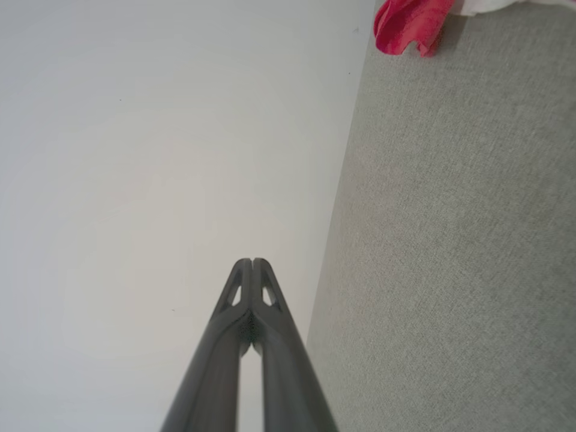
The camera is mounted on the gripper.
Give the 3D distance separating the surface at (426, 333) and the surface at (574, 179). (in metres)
about 0.121 m
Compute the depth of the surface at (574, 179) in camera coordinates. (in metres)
about 0.126 m
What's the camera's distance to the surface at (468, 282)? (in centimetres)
about 17.2 cm
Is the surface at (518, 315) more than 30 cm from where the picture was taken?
no
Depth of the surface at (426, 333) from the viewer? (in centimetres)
about 20.2 cm
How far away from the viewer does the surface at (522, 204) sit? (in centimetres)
about 14.6 cm
